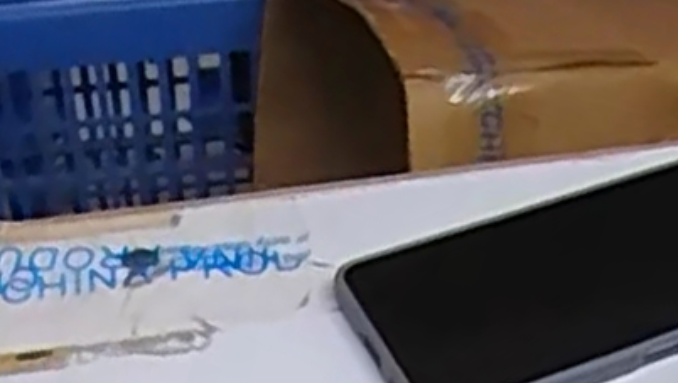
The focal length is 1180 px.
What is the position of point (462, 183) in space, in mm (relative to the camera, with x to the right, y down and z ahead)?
(49, -3, 472)

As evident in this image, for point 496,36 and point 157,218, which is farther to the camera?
point 496,36

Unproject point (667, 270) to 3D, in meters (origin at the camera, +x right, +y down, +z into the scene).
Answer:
(0.117, 0.028, 0.426)

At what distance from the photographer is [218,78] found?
1157 mm

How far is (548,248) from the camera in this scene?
0.441 metres

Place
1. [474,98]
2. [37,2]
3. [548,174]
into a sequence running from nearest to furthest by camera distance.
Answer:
1. [548,174]
2. [474,98]
3. [37,2]

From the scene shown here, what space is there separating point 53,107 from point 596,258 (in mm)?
807

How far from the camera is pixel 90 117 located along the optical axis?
1161 millimetres

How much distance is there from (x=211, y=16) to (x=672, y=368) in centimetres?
76.7

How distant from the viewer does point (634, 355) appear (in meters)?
0.406

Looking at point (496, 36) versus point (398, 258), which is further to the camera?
point (496, 36)

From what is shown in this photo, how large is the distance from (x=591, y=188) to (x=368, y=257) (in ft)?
0.319

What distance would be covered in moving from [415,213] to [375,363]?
0.074 m

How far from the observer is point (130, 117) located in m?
1.158

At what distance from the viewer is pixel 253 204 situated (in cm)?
46.4

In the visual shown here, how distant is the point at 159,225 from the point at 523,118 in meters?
0.334

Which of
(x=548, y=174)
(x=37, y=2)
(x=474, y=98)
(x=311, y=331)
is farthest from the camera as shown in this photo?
(x=37, y=2)

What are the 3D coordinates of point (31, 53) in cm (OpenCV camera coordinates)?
(-29.1, -13.1, 110.9)

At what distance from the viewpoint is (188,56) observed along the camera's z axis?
1.129 metres

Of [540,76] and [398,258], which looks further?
[540,76]

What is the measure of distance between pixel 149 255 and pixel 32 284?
0.144 feet

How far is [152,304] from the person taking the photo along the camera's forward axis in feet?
1.393

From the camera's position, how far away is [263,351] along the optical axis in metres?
0.414
